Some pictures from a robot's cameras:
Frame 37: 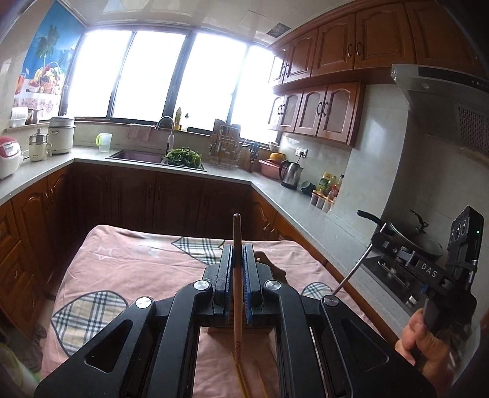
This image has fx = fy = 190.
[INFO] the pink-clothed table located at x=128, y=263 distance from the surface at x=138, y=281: 7 centimeters
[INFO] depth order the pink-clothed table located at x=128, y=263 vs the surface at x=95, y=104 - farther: The surface at x=95, y=104
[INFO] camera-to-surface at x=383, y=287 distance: 46 centimeters
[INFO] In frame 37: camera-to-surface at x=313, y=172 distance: 156 centimeters
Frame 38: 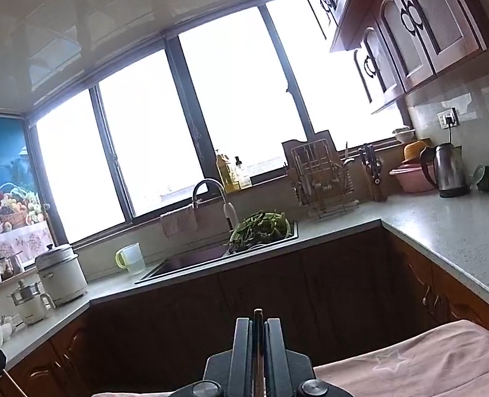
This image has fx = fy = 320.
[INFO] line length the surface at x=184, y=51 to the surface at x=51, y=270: 163 centimeters
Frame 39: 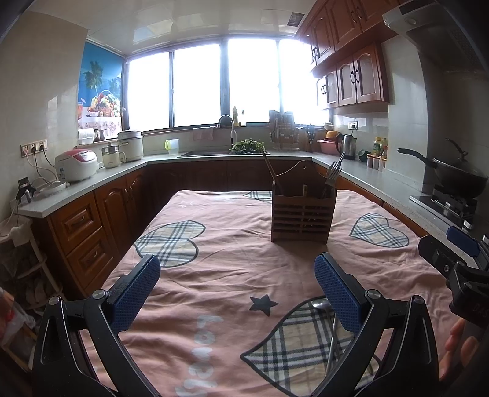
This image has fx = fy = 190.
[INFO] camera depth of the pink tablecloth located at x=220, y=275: 33 centimeters
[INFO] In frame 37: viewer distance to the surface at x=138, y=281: 39 centimeters
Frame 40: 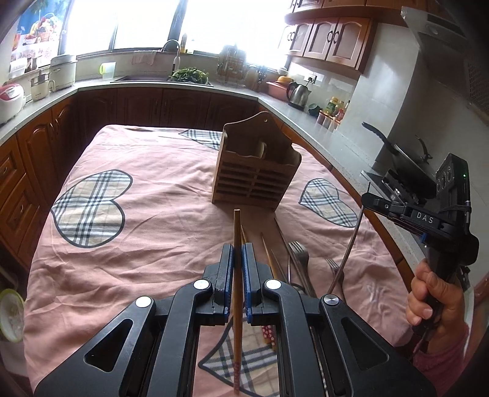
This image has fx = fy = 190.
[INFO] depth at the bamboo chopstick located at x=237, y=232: 13 centimeters
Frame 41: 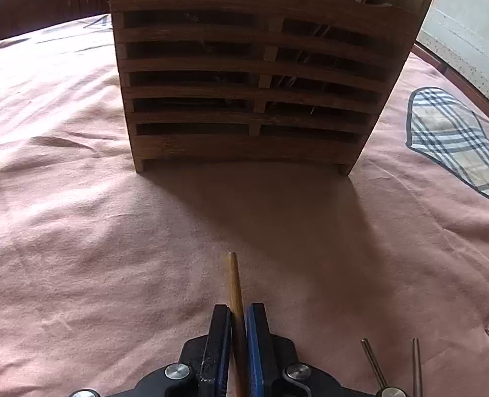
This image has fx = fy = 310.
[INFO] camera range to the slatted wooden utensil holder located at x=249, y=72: 14 centimeters
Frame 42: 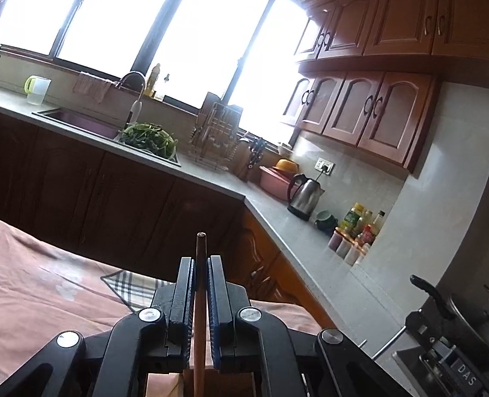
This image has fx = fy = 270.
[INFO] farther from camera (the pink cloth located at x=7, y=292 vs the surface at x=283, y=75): The surface at x=283, y=75
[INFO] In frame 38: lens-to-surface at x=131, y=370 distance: 141 centimeters
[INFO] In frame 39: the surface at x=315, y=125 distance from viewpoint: 197 centimeters
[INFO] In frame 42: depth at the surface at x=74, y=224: 113 centimeters
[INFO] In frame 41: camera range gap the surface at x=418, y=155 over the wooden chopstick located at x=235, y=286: 10 centimeters
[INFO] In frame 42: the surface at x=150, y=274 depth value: 137 centimeters
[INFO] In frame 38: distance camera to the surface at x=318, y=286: 123 centimeters
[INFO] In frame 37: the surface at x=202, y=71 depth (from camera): 167 centimeters
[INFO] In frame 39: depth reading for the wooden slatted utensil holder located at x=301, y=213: 40 centimeters
